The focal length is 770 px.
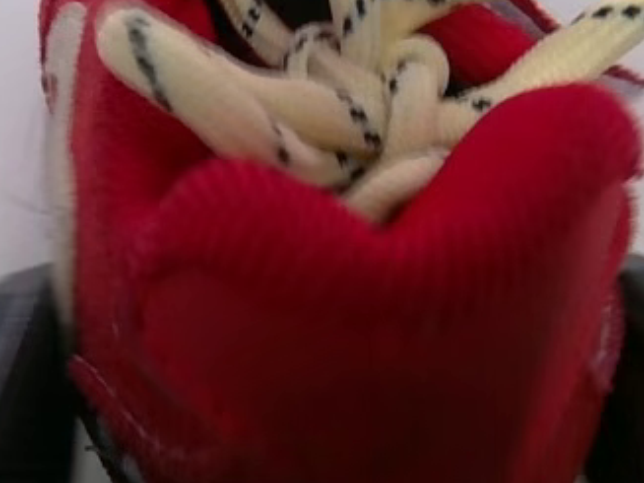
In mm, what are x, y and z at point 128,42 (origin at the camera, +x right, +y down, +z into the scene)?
(-16, -16, 60)

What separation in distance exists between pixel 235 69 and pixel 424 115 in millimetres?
18

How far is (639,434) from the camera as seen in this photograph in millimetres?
78

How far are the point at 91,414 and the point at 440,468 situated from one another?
3.5 centimetres

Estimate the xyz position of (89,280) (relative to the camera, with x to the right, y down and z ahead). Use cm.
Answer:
(-2.1, 0.4, 6.8)

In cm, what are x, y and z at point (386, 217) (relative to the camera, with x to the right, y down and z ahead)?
(0.5, -0.2, 6.4)

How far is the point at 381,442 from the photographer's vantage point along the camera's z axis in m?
0.061

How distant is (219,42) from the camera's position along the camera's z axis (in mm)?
79

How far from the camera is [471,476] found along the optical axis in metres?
0.065

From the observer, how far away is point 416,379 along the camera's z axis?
59mm

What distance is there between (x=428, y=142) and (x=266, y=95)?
16 millimetres

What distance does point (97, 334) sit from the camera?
2.71 inches

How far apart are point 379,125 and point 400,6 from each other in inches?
0.49

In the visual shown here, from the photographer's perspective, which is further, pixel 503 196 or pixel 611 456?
pixel 611 456

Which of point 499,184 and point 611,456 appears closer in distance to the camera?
point 499,184

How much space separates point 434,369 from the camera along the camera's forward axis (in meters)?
0.059

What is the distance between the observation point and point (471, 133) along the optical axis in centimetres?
6.4

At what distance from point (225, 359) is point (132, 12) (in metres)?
0.029

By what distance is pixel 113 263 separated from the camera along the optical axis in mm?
63
